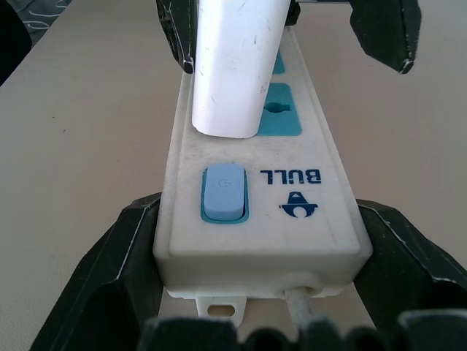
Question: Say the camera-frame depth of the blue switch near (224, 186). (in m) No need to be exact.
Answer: 0.08 meters from the camera.

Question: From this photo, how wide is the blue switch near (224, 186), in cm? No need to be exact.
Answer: Just about 1 centimeter.

